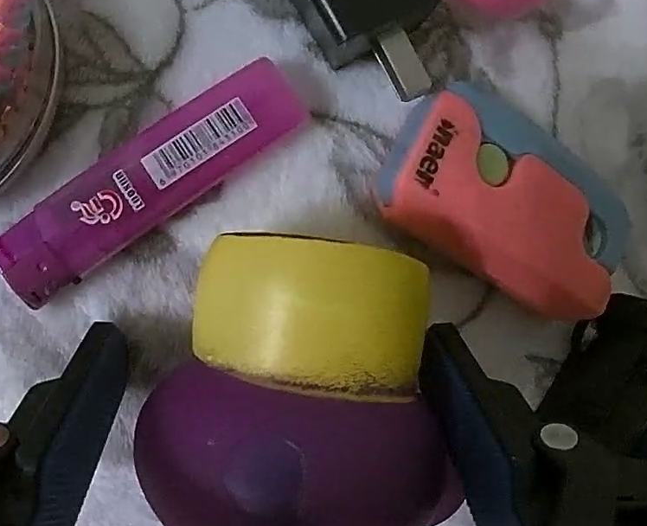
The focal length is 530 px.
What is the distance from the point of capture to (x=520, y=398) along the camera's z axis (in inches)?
3.62

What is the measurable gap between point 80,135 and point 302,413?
0.08 metres

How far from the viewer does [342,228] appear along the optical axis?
0.13 metres

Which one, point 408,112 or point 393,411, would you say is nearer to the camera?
point 393,411

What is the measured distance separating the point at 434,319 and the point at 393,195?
0.126ft

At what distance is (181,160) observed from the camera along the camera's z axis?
0.360 feet

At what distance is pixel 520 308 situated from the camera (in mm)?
142

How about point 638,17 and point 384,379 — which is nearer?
point 384,379

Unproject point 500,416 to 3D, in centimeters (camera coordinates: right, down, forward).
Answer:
(3.1, 2.7, 8.6)

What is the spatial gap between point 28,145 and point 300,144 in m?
0.07

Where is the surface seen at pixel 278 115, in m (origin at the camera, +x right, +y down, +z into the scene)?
(-0.010, -0.033, 0.116)

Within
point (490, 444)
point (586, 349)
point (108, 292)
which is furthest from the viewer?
point (586, 349)

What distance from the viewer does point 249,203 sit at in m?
0.12

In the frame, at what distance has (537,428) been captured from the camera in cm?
8.4

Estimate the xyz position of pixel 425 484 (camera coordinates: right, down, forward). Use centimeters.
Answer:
(1.9, 4.1, 9.1)

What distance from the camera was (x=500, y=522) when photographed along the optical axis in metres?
0.07

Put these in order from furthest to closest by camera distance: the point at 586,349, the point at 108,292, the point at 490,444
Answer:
the point at 586,349 → the point at 108,292 → the point at 490,444

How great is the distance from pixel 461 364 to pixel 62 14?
4.84 inches

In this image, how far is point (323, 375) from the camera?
8.7cm

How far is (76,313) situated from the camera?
115mm

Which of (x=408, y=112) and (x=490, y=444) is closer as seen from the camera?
(x=490, y=444)

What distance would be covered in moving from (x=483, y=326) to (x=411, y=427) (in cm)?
5.7

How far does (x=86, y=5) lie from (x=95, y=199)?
0.05 metres
